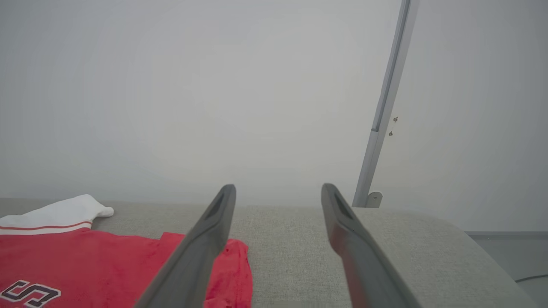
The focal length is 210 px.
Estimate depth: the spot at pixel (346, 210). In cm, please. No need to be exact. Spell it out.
eight centimetres
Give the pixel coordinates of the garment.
(107, 265)
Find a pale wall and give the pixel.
(214, 85)
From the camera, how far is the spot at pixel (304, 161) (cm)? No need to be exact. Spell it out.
fifty-six centimetres
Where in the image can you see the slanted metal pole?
(385, 107)
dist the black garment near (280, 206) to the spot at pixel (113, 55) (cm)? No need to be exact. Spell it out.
not in frame
